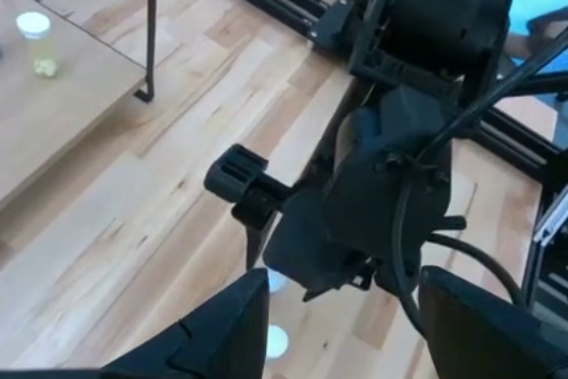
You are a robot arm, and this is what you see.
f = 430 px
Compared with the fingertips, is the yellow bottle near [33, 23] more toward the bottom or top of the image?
top

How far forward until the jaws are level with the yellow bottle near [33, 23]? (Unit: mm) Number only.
330

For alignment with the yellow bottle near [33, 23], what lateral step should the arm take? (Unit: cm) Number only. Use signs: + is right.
-26.1

